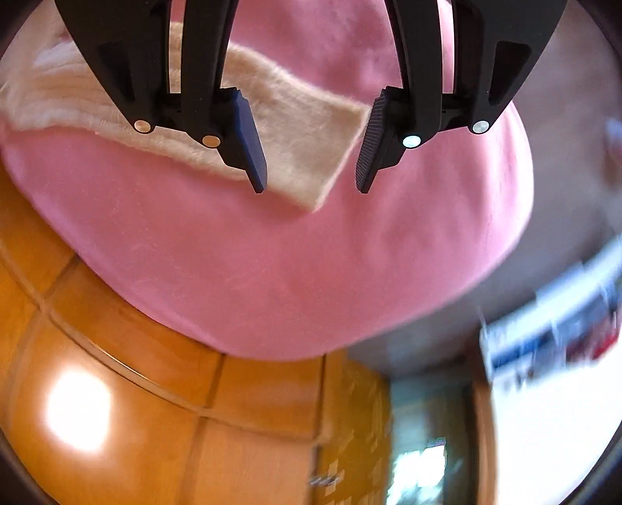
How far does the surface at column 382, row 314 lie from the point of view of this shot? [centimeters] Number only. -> 29.4
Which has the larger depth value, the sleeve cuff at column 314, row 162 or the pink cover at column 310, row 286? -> pink cover
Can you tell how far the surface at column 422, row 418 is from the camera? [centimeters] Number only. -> 179.9
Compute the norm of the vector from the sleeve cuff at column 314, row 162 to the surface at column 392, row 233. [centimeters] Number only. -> 9.8
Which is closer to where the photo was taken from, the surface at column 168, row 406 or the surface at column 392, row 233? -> surface at column 392, row 233
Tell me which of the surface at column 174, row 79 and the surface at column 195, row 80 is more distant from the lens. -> surface at column 174, row 79
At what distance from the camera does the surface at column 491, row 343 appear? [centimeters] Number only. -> 121.0
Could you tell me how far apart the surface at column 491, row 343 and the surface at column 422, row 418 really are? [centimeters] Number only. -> 125.4
